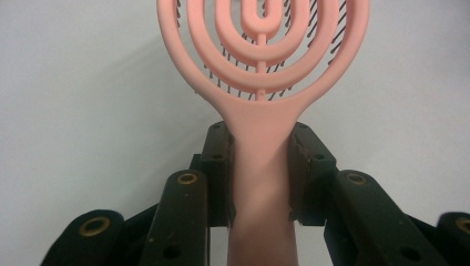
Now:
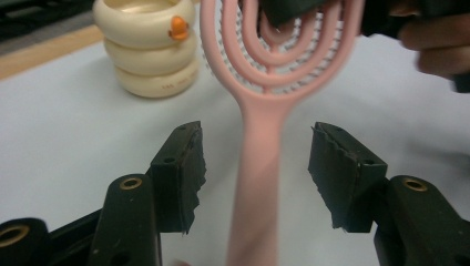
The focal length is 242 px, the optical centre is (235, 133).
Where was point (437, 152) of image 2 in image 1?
out of view
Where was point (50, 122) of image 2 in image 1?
[136, 17]
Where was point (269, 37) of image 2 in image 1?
moved
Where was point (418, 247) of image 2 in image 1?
on the gripper
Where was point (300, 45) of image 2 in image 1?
moved
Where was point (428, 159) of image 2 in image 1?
out of view
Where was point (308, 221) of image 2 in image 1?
[430, 158]
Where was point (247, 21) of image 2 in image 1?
moved
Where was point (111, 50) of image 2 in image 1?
out of view
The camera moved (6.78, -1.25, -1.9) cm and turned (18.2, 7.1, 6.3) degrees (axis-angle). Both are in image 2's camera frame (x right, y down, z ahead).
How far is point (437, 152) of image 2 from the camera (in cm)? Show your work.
Match in image 1: out of view, so can't triangulate
Depth by eye ≈ 26.6 cm
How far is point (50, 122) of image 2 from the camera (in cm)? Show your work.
Match in image 1: (136, 17)
Lens distortion: small
With the camera's turn undone = (136, 17) rotated by (-18.2, -7.1, -6.3) degrees = (102, 110)
Shift in x = 102 - 50 = 52 px
Pixels from centre = 102 - 235 = -133 px
Depth = (focal length * move right - pixels from centre * move ahead) / shift = (242 * 6.78 - (-133) * (-1.9)) / 52 = (1640.76 - 252.7) / 52 = 1388.06 / 52 = 26.7 cm
